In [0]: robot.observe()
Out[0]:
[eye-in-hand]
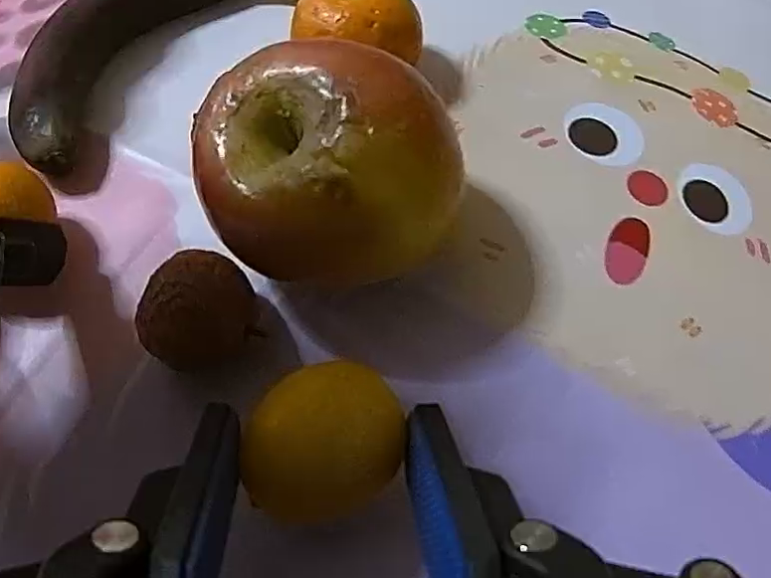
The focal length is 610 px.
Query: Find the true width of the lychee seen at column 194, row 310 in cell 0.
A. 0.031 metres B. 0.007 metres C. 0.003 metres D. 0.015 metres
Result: A
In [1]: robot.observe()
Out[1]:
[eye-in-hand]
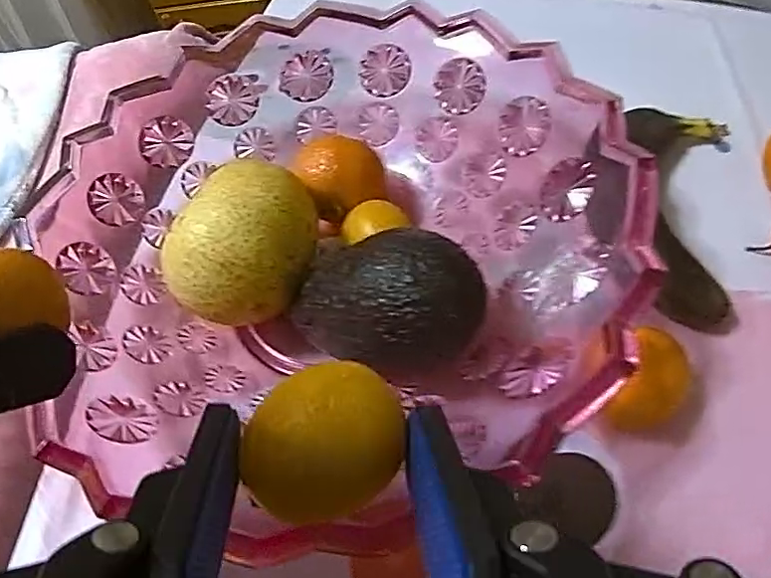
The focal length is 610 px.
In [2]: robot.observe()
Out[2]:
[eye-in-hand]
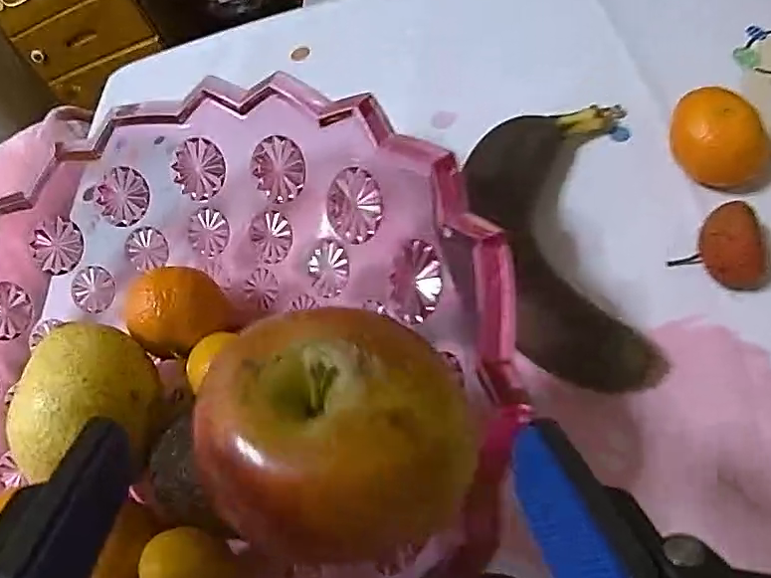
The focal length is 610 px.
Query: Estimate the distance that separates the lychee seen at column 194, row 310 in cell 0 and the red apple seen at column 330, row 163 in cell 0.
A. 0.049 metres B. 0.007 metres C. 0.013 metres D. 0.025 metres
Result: A
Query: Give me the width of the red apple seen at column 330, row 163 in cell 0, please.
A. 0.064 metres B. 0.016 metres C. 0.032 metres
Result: A
